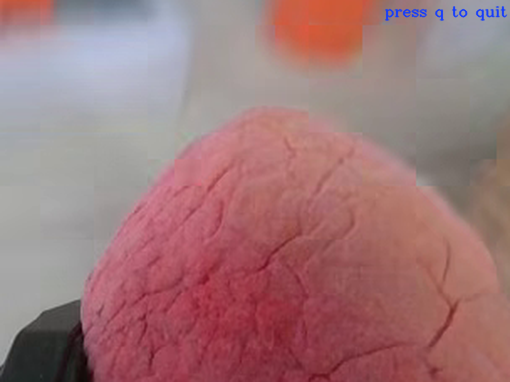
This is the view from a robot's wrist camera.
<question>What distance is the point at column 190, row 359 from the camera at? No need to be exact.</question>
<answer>Around 7 cm</answer>
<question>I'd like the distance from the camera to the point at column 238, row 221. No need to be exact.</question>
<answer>Around 7 cm</answer>
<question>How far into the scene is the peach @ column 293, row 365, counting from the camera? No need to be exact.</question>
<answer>Around 7 cm</answer>
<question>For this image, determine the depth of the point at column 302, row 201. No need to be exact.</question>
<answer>Around 7 cm</answer>
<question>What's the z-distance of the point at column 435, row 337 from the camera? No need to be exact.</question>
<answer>Around 7 cm</answer>
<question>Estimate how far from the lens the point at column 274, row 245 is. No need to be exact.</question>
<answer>Around 7 cm</answer>
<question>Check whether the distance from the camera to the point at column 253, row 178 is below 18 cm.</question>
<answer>Yes</answer>
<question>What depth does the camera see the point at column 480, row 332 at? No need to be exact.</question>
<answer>Around 7 cm</answer>
